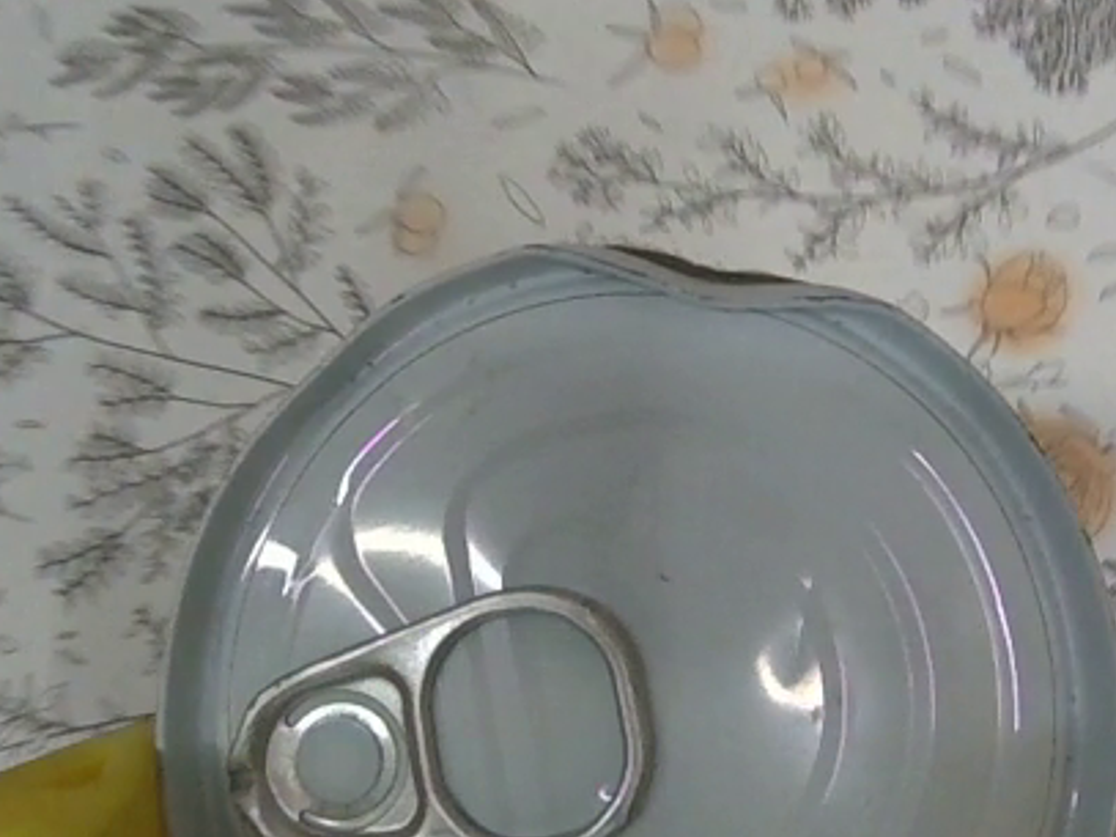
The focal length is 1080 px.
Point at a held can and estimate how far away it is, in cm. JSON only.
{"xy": [645, 670], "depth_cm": 8.7}
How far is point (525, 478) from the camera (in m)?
0.089
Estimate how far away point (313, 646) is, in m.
0.087
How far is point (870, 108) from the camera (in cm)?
23.4
